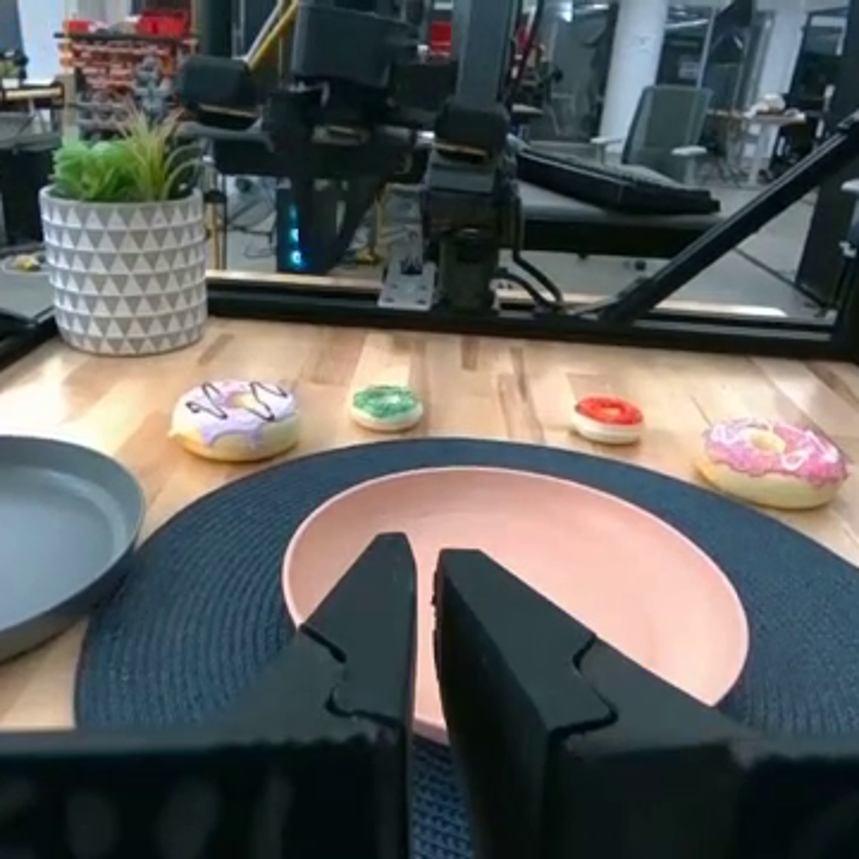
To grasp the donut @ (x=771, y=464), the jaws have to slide right.
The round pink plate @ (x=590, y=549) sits 310 mm from the gripper's fingertips.
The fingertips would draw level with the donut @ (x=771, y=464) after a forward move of 350 mm.
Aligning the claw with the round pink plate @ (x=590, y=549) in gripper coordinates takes 106 mm right and 135 mm down.
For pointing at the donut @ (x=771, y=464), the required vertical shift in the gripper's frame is down.
